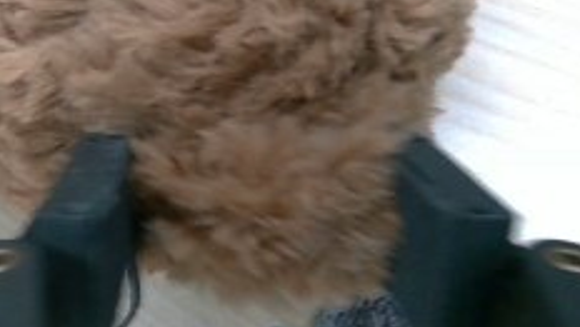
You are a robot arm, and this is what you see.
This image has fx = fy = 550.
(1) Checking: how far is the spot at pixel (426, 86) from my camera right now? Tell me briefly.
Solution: Along the camera's viewing axis, the spot at pixel (426, 86) is 10 cm out.
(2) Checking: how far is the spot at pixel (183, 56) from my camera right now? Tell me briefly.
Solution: Along the camera's viewing axis, the spot at pixel (183, 56) is 9 cm out.
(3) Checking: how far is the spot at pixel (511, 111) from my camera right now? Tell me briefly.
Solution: Along the camera's viewing axis, the spot at pixel (511, 111) is 20 cm out.
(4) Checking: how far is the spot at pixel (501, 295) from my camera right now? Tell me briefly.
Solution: Along the camera's viewing axis, the spot at pixel (501, 295) is 8 cm out.
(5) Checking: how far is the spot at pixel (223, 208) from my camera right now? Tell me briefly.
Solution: Along the camera's viewing axis, the spot at pixel (223, 208) is 9 cm out.
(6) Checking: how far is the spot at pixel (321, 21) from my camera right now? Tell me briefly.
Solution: Along the camera's viewing axis, the spot at pixel (321, 21) is 9 cm out.
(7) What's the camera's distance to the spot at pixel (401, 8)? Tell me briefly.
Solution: The spot at pixel (401, 8) appears at a camera distance of 10 cm.
